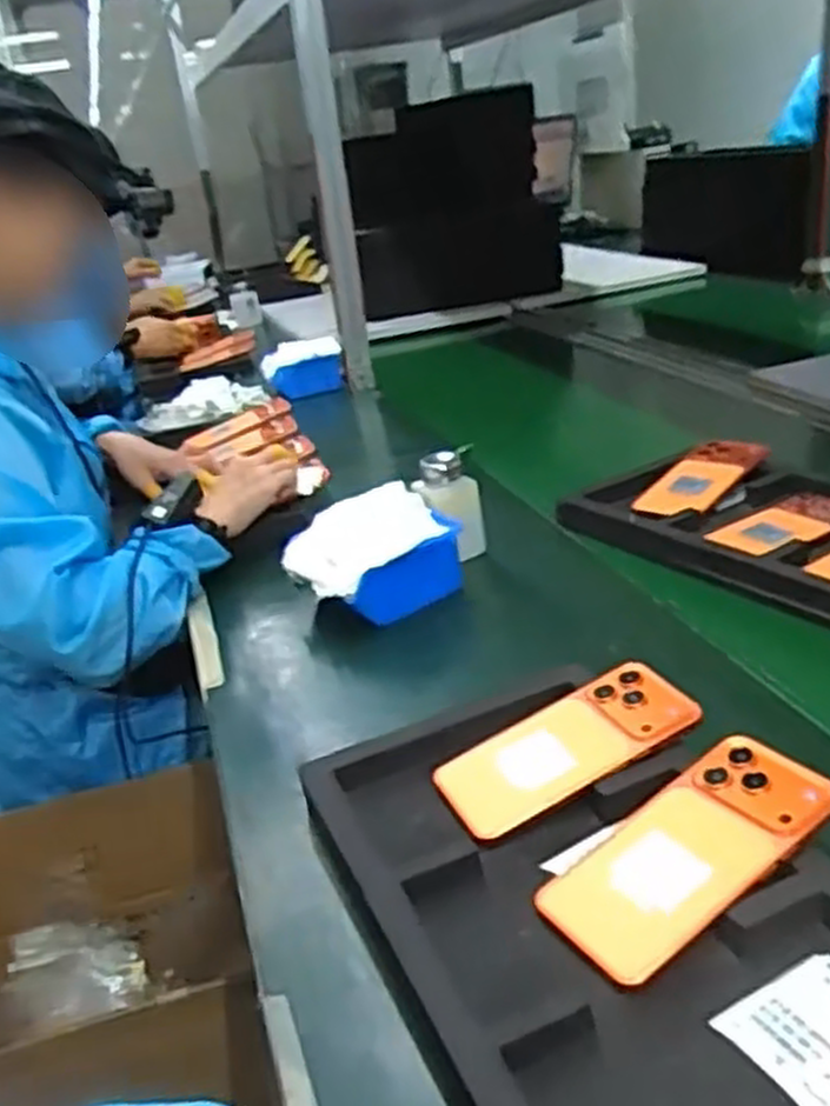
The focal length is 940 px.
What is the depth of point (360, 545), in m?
0.836
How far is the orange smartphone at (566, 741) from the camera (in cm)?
60.5
